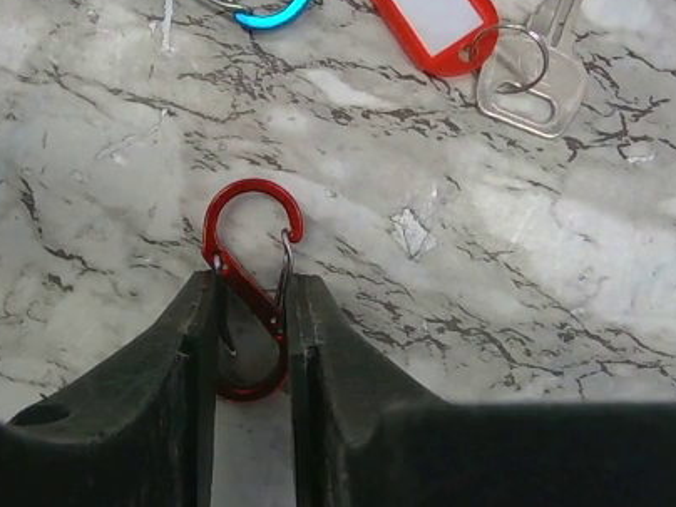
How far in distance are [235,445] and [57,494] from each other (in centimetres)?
11.1

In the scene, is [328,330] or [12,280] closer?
[328,330]

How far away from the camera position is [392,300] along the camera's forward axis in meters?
0.156

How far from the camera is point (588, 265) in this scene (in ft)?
0.518

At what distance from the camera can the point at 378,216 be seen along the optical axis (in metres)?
0.155

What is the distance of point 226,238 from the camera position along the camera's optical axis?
6.02 inches

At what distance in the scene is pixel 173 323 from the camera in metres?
0.109

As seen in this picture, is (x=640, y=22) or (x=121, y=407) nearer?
(x=121, y=407)

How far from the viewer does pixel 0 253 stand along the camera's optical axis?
0.150m

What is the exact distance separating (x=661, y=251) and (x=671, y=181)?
0.65 inches

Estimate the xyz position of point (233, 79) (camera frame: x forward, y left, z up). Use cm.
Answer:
(15.0, 2.5, 4.1)

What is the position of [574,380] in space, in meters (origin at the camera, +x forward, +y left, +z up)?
(0.160, -0.055, -0.029)

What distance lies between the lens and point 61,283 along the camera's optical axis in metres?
0.151

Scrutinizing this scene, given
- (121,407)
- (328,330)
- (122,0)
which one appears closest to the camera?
(121,407)

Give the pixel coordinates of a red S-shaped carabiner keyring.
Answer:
(243,290)

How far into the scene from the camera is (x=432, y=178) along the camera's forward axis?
0.507 feet

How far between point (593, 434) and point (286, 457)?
0.130 m

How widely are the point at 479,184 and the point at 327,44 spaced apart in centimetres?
4.8

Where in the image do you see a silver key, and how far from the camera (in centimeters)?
(546, 52), 14.3 centimeters
